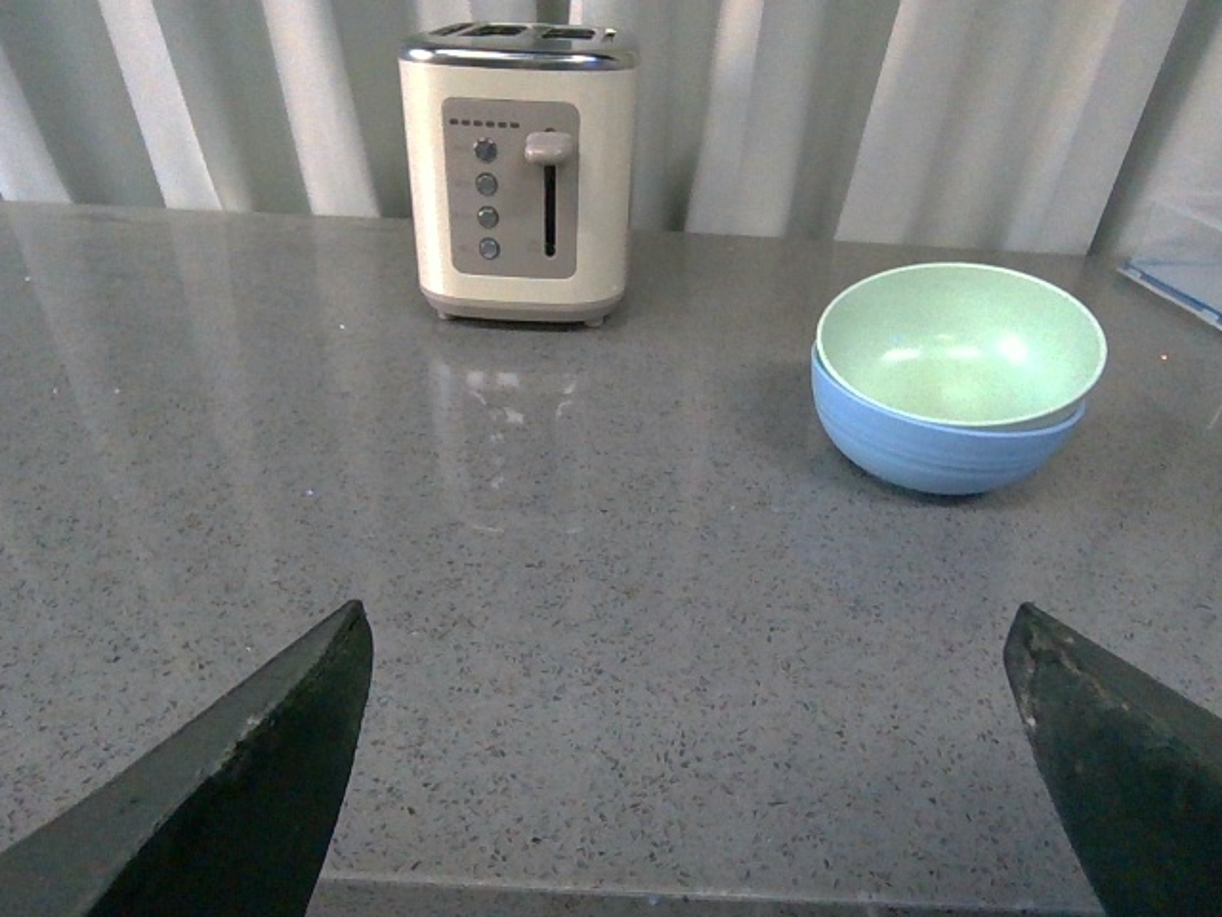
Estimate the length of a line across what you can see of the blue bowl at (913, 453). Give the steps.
True span: about 10.8 cm
Opposite edges: (818, 412), (1049, 456)
Span in pixels = sqrt((1049 - 818)^2 + (456 - 412)^2) = 235 px
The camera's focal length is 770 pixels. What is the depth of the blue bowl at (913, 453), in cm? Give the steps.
Distance from the camera = focal length * true span / span in pixels = 770 * 10.8 / 235 = 35.4 cm
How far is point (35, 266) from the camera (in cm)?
63.7
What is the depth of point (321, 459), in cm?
40.2
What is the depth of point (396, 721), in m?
0.265
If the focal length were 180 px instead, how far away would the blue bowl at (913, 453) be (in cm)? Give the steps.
Distance from the camera = focal length * true span / span in pixels = 180 * 10.8 / 235 = 8.3 cm
